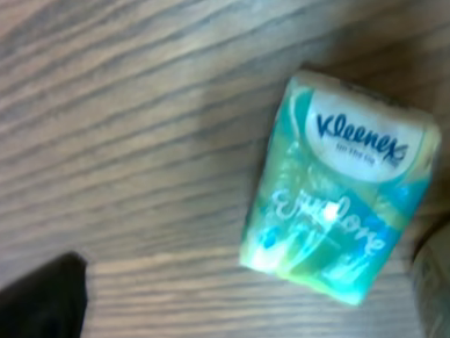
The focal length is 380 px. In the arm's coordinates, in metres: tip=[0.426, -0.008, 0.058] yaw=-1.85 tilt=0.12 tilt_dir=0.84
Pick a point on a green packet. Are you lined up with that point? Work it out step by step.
Green packet: pixel (351, 143)
Spot straight below the gripper: (292, 198)
Error right in the image ≈ 0.018 m
Error up in the image ≈ 0.021 m
Image right, in the arm's axes = (cos(yaw), sin(yaw)) = (cos(-1.85), sin(-1.85)) = (-0.276, -0.961)
Image up, in the arm's axes = (-sin(yaw), cos(yaw)) = (0.961, -0.276)
Move = error right × image right + error up × image up = 0.018 × (-0.276, -0.961) + 0.021 × (0.961, -0.276) = (0.015, -0.023) m
New position = tip + move = (0.426, -0.008) + (0.015, -0.023) = (0.441, -0.031) m
Length of the move = √(0.015² + (-0.023)²) = 0.027 m
Lined up (within 0.02 m)? 0.027 ≥ 0.02, so no
